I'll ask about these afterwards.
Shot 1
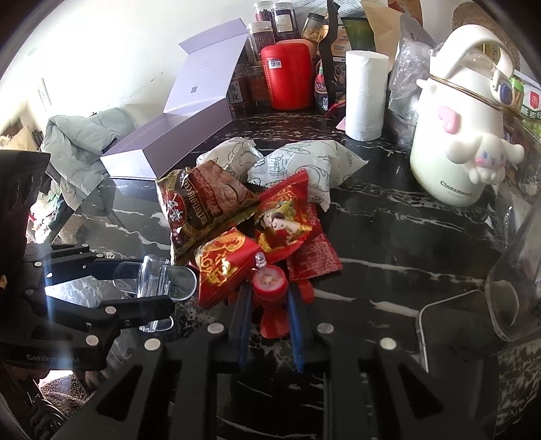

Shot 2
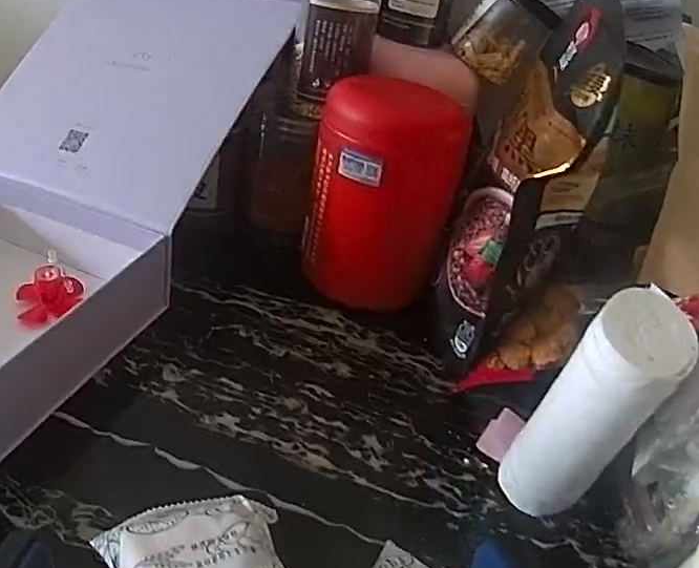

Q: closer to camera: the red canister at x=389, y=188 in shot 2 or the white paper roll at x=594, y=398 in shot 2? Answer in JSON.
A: {"value": "white paper roll"}
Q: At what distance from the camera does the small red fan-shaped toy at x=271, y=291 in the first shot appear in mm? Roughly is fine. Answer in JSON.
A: {"value_mm": 108}
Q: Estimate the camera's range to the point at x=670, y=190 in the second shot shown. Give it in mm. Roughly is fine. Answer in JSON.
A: {"value_mm": 389}
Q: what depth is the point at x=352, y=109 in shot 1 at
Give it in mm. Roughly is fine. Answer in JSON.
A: {"value_mm": 232}
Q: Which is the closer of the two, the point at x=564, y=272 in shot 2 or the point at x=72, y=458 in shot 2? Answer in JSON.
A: {"value": "point at x=72, y=458 in shot 2"}
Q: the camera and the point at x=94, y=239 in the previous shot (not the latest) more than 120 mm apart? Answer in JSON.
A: {"value": true}
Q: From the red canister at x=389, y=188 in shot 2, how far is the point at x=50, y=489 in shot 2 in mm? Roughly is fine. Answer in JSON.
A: {"value_mm": 277}
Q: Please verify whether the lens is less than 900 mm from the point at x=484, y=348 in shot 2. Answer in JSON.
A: {"value": true}
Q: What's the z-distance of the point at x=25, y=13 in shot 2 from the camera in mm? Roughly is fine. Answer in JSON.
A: {"value_mm": 659}
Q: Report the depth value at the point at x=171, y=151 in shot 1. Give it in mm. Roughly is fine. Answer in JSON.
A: {"value_mm": 295}
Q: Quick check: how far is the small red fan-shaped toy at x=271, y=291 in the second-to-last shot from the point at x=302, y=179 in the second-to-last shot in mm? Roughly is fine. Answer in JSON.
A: {"value_mm": 93}
